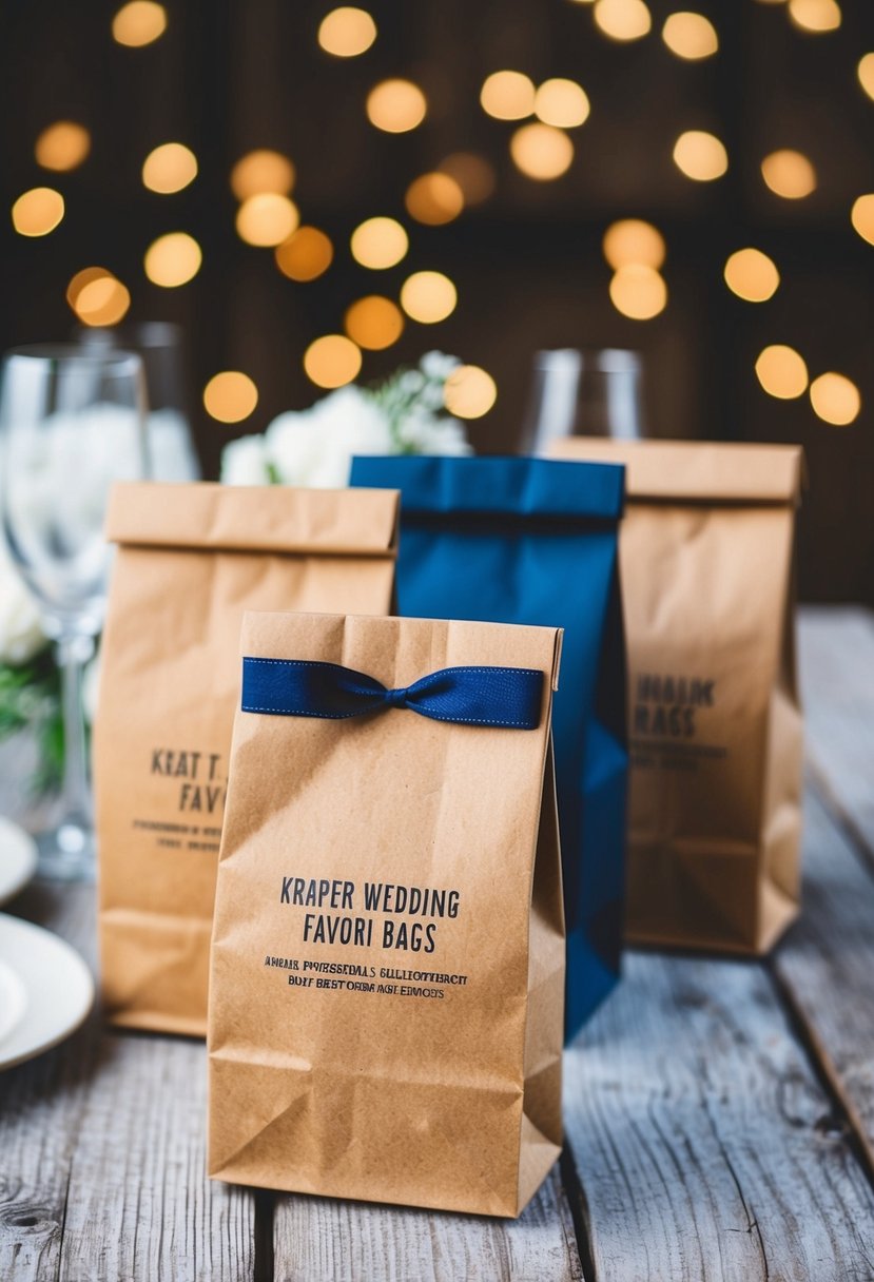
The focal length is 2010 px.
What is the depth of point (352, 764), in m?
0.614
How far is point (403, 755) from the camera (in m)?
0.611
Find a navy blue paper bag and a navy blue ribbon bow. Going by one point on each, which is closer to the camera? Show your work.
Navy blue paper bag: pixel (551, 585), depth ≈ 70.9 cm
Navy blue ribbon bow: pixel (373, 696), depth ≈ 61.3 cm
Depths: 61.3 < 70.9
Closer: navy blue ribbon bow
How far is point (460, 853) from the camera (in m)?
0.600
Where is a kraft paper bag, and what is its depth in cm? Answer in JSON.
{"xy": [388, 915], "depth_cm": 60.0}
